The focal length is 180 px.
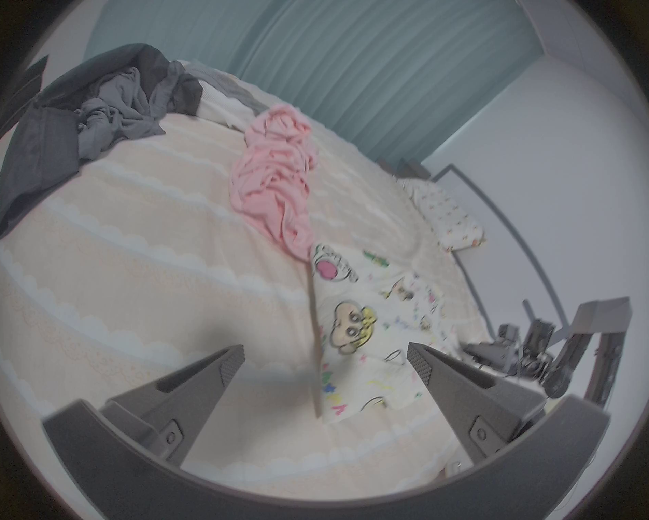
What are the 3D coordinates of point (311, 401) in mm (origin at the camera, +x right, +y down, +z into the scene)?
(-11, 120, 125)

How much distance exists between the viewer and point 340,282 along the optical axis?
0.172 m

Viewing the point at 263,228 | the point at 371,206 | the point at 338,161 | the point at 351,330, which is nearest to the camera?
the point at 351,330

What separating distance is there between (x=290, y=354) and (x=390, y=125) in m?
1.656

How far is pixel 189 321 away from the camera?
109mm

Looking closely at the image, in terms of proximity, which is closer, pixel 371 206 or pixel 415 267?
pixel 415 267

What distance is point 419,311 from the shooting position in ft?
0.717

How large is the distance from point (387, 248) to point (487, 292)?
3.213 ft

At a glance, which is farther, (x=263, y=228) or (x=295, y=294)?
(x=263, y=228)

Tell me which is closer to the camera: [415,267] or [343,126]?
[415,267]

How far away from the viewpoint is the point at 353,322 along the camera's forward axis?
14.1 cm

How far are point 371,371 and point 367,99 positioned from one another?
5.100 feet

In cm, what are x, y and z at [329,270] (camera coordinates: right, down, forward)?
(0.6, 1.1, 18.3)

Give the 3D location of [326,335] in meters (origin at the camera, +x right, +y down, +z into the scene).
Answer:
(0.002, 0.064, 0.142)

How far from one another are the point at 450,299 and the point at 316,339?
550 mm

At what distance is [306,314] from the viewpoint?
0.176 metres

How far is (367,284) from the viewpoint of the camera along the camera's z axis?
0.180 meters

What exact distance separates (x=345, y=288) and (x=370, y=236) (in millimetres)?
218

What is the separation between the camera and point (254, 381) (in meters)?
0.113

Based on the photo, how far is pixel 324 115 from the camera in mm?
1069

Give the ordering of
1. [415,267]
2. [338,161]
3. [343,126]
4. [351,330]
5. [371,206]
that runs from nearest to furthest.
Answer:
[351,330] → [415,267] → [371,206] → [338,161] → [343,126]

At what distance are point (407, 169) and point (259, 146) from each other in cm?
164.0

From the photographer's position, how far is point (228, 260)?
6.17 inches
